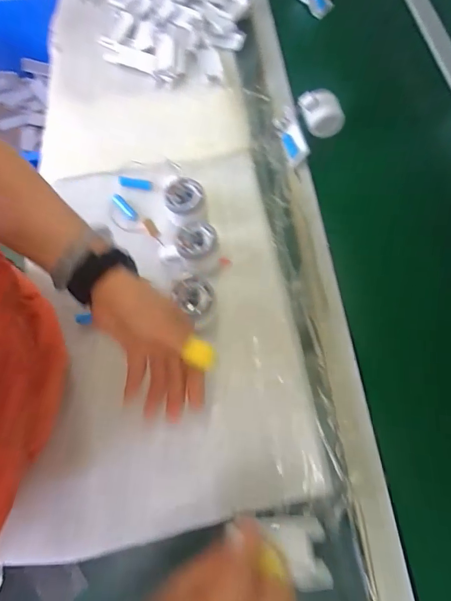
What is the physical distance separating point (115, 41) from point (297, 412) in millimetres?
725

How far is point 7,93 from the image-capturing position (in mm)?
984

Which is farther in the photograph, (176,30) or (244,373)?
(176,30)

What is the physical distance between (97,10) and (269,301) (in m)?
0.723

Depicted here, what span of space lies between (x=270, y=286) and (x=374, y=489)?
269mm

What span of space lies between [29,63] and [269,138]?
81.7cm

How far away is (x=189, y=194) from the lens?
20.65 inches

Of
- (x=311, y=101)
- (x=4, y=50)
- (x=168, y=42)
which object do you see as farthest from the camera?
(x=4, y=50)

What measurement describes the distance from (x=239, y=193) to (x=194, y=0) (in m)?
0.471

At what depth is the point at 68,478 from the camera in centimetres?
43.5

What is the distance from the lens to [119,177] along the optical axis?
572mm

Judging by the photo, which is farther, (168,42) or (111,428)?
(168,42)

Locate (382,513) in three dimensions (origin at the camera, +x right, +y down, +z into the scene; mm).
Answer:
(174, 234, 450)

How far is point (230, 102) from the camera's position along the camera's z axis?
2.072ft

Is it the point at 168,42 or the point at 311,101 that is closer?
the point at 311,101

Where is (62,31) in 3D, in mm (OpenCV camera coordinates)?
(-330, -543, 688)

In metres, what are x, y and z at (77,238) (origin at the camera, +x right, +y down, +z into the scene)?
(-0.134, -0.057, 0.330)

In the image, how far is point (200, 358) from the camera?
33.4 cm

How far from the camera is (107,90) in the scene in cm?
66.7

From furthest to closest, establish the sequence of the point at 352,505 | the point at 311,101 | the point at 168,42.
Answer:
the point at 168,42
the point at 311,101
the point at 352,505

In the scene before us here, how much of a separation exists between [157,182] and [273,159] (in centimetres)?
19.8

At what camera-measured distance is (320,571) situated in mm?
331

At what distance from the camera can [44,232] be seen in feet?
1.077
